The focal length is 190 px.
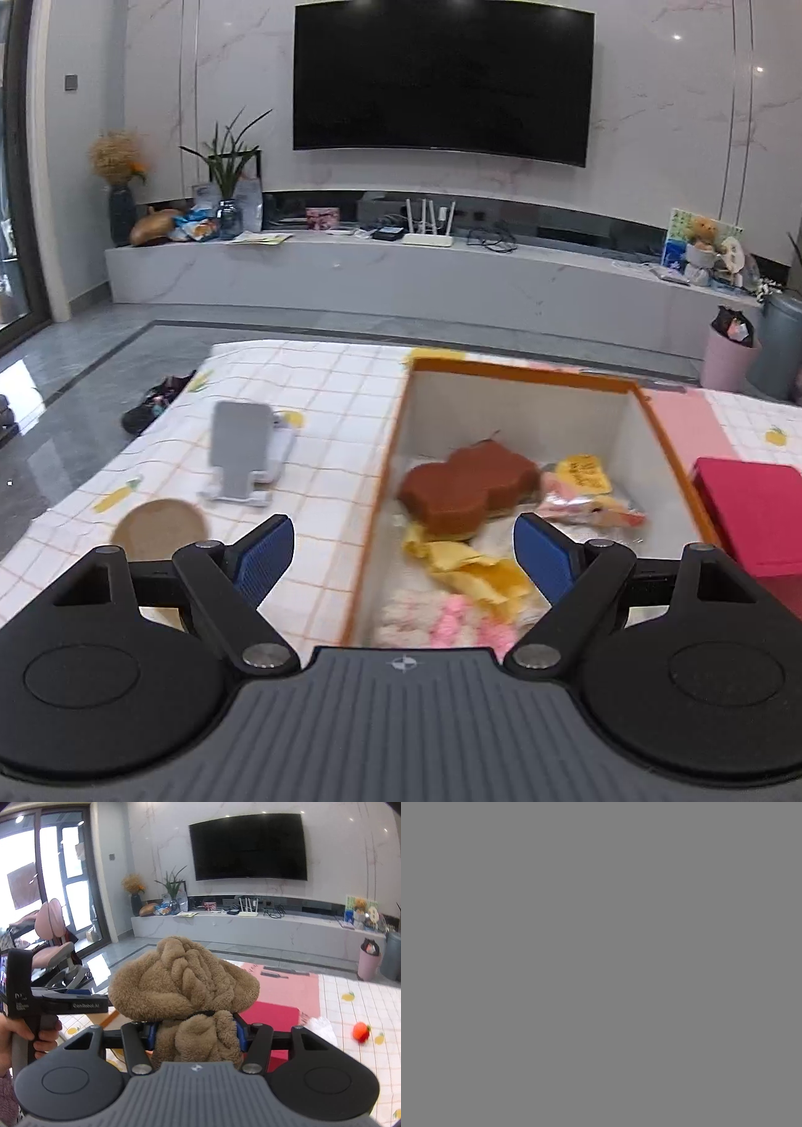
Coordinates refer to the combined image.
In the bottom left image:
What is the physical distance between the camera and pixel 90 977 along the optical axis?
1681 millimetres

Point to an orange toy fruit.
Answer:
[361, 1032]

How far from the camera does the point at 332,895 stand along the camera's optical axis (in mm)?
1395

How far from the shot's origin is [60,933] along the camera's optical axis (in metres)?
1.357

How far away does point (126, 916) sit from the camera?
267.7cm

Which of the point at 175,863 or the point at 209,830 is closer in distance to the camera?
the point at 209,830

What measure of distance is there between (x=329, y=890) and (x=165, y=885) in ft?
6.091

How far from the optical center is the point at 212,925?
77.61 inches

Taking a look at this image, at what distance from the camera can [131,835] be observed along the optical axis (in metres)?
2.127

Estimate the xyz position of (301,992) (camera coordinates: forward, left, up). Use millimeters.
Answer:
(510, -315, -68)

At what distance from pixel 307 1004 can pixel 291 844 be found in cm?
160.8

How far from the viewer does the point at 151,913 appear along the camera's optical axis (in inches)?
94.65

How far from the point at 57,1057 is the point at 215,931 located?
6.549 feet

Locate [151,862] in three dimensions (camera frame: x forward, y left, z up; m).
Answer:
(2.210, 0.637, 1.493)

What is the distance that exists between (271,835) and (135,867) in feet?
6.477

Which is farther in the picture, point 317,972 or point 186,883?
point 186,883

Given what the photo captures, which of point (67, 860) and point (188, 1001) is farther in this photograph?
point (67, 860)

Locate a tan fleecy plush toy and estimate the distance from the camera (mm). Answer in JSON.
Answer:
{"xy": [185, 976], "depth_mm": 104}

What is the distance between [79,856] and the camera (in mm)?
2080
